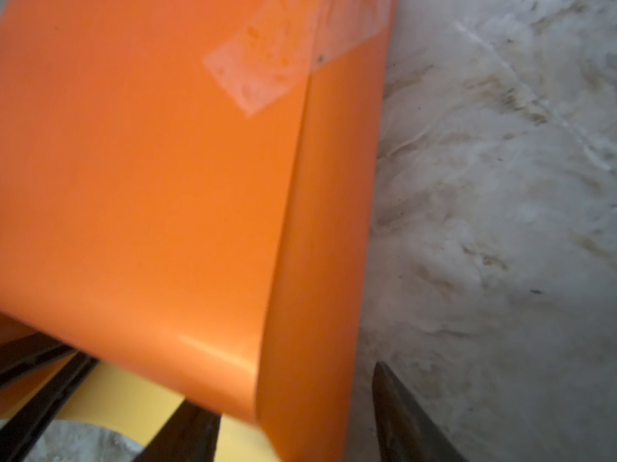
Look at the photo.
distance camera the tape at (273, 60)
Report lengths in centimeters. Spell it out. -> six centimetres
Tell which is farther away: point (506, 232) or point (18, 173). -> point (506, 232)
I need to know: is point (589, 378) over 7 centimetres from the camera? (Y/N) -> Y
